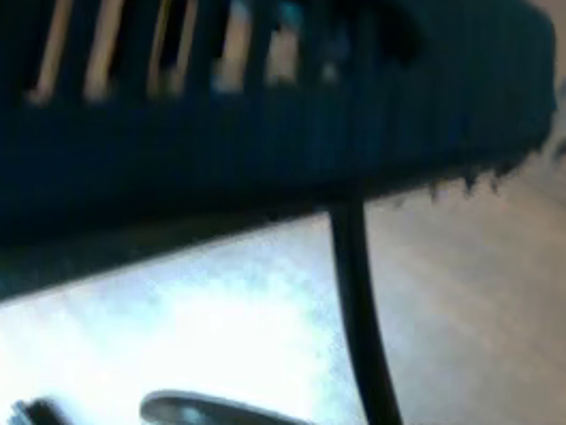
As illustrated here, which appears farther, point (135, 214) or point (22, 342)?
point (22, 342)

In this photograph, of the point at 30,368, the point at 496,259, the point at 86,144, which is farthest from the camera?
the point at 30,368

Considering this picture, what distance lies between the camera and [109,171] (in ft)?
0.166

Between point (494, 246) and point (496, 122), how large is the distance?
26.5cm

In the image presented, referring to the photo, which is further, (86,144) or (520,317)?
(520,317)

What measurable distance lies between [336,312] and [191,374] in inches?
4.94

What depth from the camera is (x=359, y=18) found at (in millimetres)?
63

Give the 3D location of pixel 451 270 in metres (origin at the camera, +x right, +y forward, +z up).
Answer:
(0.082, 0.327, -0.028)

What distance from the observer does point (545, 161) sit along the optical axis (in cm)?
29.9

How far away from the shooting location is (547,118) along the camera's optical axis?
0.207ft

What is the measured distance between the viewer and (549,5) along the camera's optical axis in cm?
30.4

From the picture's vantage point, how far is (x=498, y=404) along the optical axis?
30.4cm

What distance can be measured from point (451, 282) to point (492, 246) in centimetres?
2.7

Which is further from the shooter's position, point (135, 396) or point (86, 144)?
point (135, 396)

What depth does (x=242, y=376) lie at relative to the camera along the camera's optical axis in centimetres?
42.0

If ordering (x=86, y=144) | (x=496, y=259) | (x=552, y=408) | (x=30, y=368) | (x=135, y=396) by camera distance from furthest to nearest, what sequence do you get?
(x=30, y=368) > (x=135, y=396) > (x=496, y=259) > (x=552, y=408) > (x=86, y=144)

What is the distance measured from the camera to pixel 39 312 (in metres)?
0.584

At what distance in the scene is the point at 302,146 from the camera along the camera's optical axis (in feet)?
0.183

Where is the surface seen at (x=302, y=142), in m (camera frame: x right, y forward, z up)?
(0.002, 0.056, 0.006)

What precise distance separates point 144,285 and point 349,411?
0.625 feet

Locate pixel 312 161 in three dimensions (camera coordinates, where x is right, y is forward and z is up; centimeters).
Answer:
(0.3, 5.6, 0.4)

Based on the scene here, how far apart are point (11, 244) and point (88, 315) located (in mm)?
508
